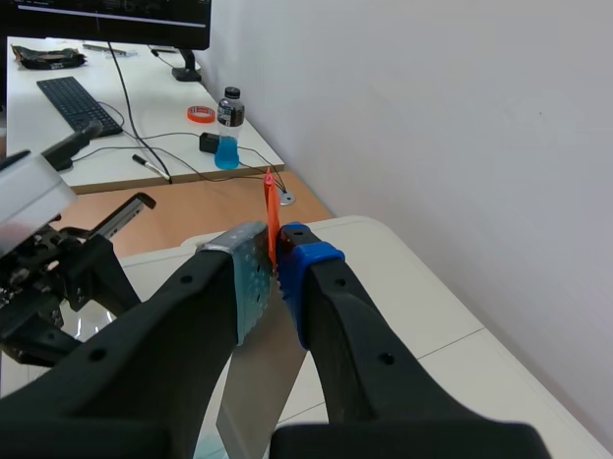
[INFO] point (x=203, y=37) observed depth: 125.7 cm
[INFO] more distant: point (x=593, y=251) or point (x=537, y=319): point (x=537, y=319)
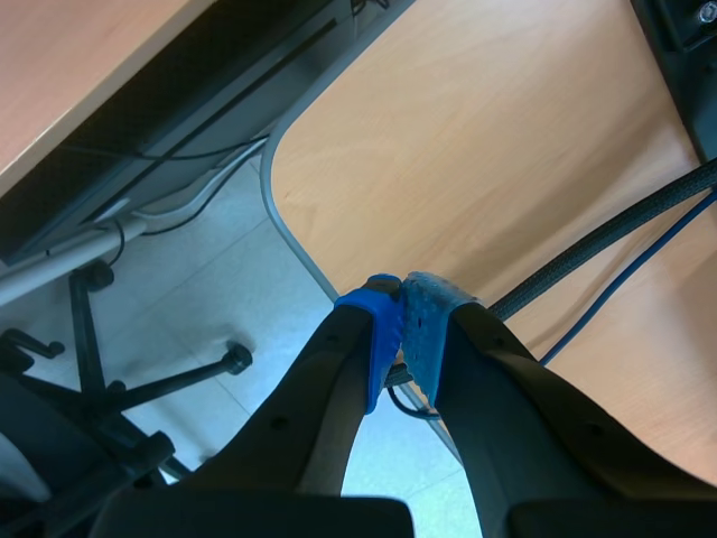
[INFO] point (x=126, y=365) observed depth: 117.7 cm
[INFO] more distant: point (x=191, y=68) or point (x=184, y=380): point (x=184, y=380)
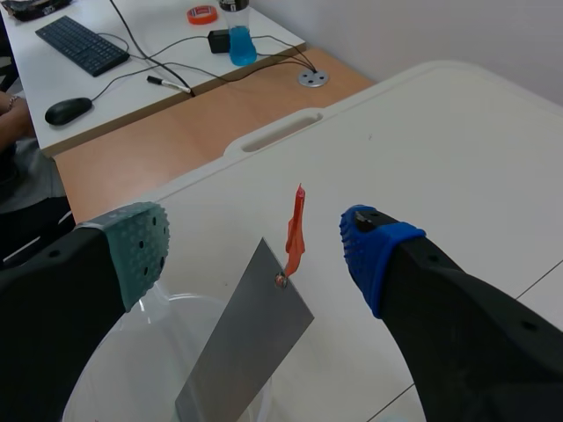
[INFO] point (x=524, y=97) observed depth: 39.5 cm
[INFO] more distant: point (x=91, y=316) or point (x=292, y=163): point (x=292, y=163)
